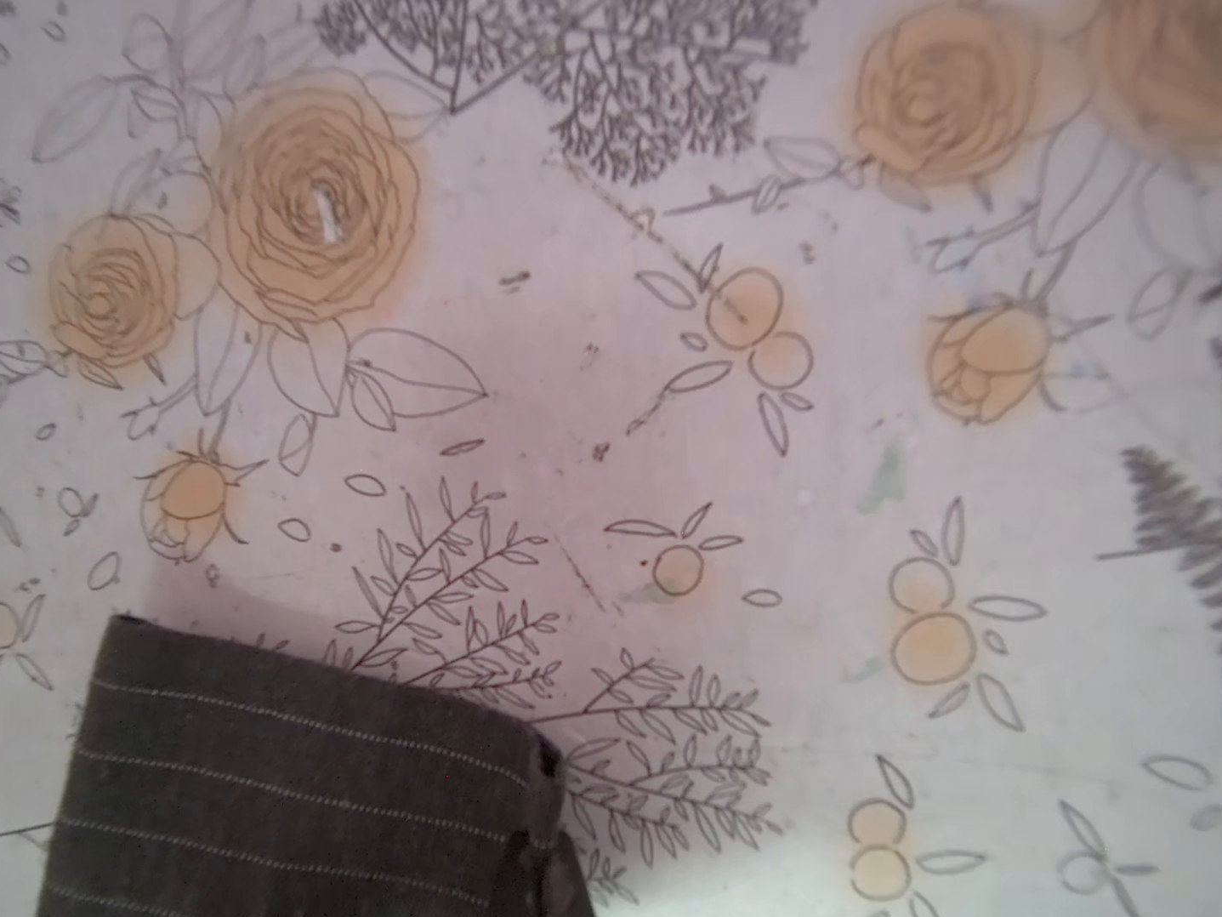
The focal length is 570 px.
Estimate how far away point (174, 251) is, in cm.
10.3
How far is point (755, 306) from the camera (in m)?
0.094
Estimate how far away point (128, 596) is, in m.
0.107
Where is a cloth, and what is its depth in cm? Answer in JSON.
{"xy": [307, 820], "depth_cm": 10.0}
